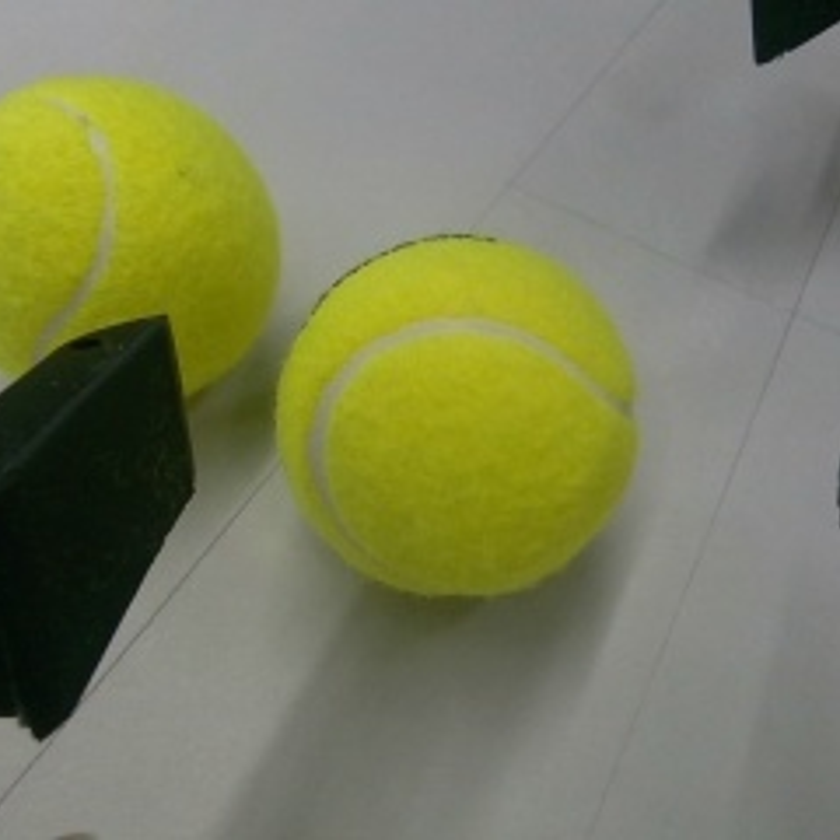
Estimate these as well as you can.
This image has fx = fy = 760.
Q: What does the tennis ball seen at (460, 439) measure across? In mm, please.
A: roughly 60 millimeters
